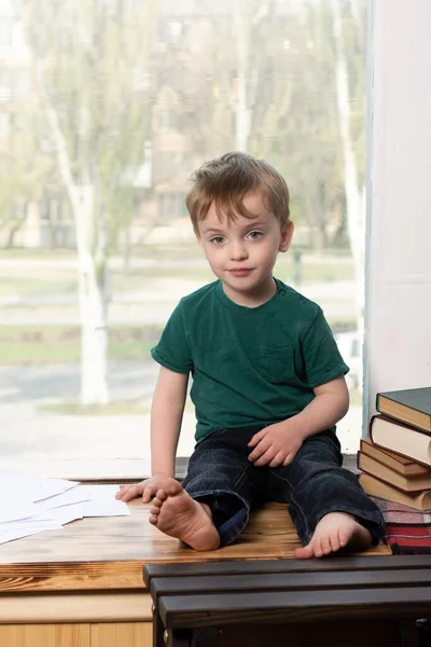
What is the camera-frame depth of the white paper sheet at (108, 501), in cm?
202.4
